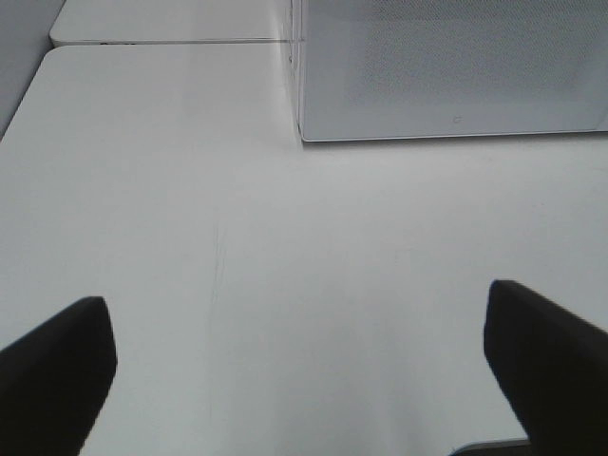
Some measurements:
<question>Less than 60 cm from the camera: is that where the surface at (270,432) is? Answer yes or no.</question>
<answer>Yes</answer>
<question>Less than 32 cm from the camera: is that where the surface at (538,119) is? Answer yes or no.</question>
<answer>No</answer>
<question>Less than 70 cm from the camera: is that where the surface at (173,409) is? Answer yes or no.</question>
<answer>Yes</answer>
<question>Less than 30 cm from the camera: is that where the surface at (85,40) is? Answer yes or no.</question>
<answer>No</answer>
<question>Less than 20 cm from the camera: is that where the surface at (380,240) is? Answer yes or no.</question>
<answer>No</answer>
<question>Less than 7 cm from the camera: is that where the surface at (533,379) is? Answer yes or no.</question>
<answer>No</answer>
